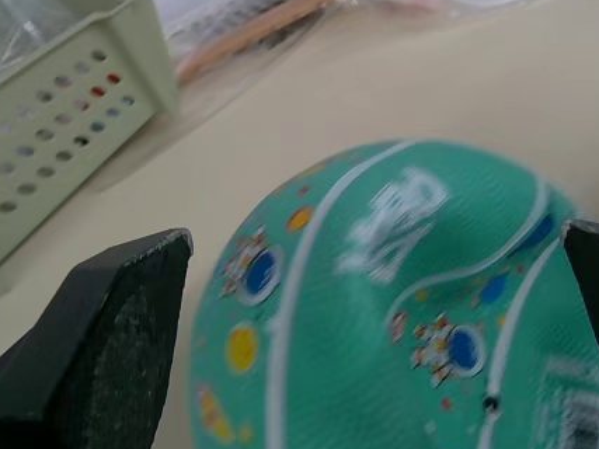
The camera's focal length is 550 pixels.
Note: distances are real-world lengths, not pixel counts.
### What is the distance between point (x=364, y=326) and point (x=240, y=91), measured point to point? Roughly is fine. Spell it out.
four hundred one millimetres

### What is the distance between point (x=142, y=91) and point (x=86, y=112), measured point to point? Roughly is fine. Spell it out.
fifty-eight millimetres

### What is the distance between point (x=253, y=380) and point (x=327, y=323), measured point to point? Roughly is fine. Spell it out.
twenty-three millimetres

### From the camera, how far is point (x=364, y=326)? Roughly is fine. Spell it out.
one hundred thirty-eight millimetres

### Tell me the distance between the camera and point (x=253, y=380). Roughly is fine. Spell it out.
one hundred thirty-seven millimetres

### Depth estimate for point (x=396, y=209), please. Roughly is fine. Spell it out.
one hundred fifty-six millimetres

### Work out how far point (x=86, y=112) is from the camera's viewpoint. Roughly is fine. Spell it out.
four hundred three millimetres

